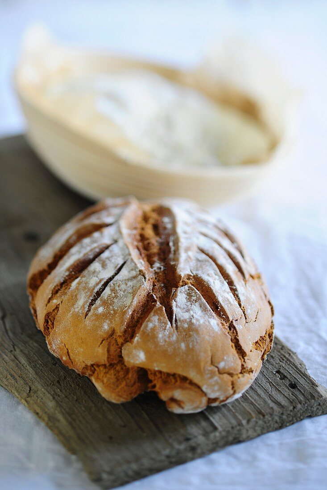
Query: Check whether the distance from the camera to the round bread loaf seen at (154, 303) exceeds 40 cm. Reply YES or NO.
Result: YES.
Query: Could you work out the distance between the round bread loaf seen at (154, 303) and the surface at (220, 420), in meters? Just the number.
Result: 0.104
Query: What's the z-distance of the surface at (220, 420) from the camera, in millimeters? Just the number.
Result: 601
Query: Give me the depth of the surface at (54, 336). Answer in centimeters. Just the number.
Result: 62.7
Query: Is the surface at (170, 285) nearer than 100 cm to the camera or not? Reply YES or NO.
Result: YES.
